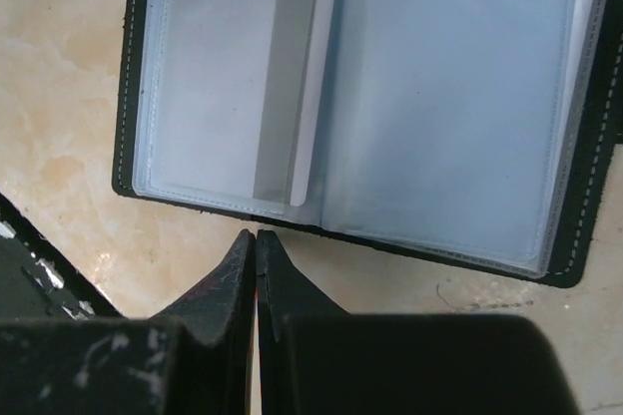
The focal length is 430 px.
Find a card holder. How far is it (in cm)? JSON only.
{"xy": [362, 90], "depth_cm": 13.1}
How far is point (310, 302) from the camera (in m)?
0.084
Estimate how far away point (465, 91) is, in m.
0.121
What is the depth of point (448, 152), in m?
0.124
